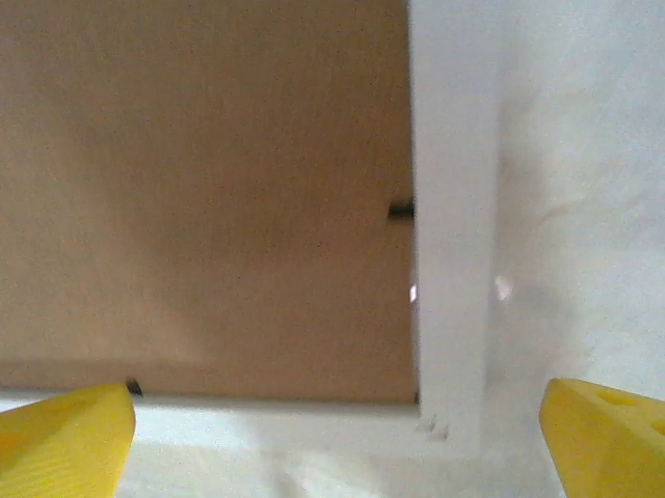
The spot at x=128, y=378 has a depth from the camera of 17.0 cm.
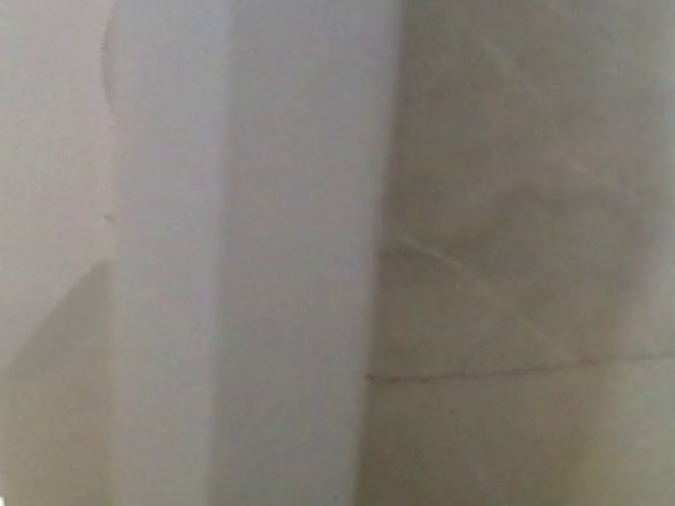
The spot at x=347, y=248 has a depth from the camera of 7.7 cm.
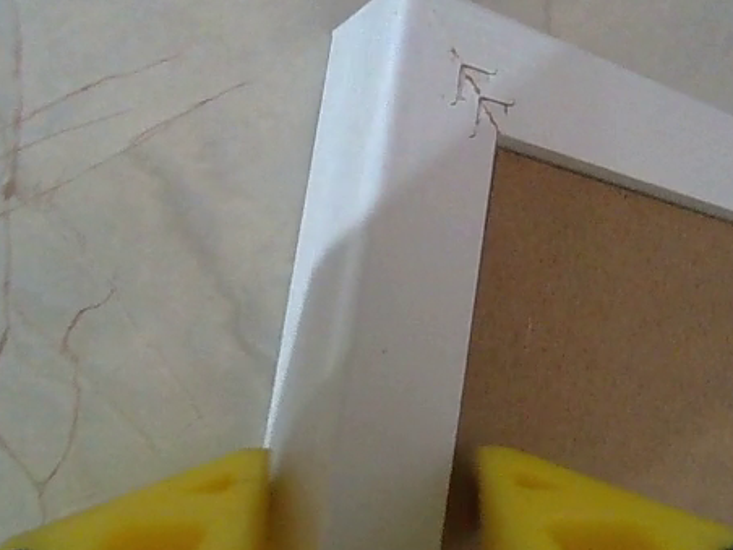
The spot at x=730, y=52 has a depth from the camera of 15.4 cm.
